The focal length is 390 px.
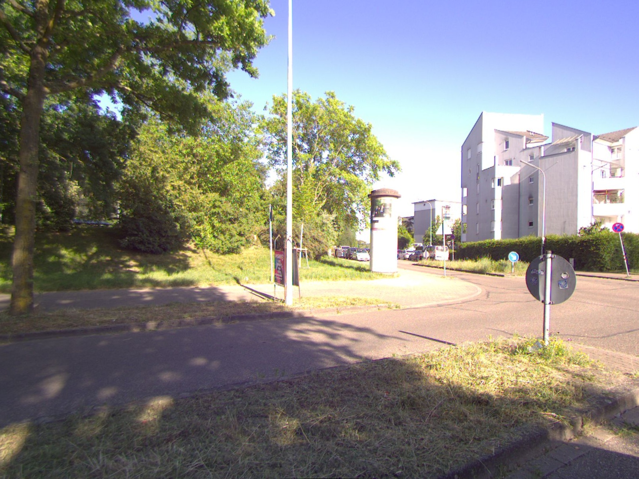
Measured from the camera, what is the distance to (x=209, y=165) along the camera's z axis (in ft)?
68.4

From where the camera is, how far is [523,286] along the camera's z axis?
16.4ft

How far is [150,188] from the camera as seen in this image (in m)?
19.0

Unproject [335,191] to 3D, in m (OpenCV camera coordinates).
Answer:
(1.39, -4.00, 33.76)

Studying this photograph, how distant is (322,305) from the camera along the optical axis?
961cm

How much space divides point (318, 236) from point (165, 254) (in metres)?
9.63

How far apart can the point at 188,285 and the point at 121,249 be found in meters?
7.58

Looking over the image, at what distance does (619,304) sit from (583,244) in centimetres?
2174

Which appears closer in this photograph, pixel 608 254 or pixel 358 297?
pixel 358 297

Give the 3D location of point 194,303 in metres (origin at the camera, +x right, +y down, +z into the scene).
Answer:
(-2.93, 1.46, 9.29)

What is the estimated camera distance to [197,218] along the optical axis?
2235 cm

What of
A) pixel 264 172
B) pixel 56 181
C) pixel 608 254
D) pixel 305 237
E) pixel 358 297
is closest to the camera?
pixel 358 297

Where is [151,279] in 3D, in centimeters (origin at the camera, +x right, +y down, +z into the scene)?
(-565, 130, 1333)

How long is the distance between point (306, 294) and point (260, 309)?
8.18 ft

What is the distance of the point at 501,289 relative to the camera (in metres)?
14.4

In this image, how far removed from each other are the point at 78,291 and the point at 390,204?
43.8ft

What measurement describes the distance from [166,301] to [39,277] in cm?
601

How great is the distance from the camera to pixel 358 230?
33.0 m

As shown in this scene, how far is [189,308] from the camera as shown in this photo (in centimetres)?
880

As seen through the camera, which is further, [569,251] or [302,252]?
[569,251]

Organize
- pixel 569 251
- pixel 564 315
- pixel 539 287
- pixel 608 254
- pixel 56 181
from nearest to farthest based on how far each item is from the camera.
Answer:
pixel 539 287, pixel 564 315, pixel 56 181, pixel 608 254, pixel 569 251

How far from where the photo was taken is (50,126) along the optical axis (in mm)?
14180

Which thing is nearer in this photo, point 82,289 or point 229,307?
point 229,307
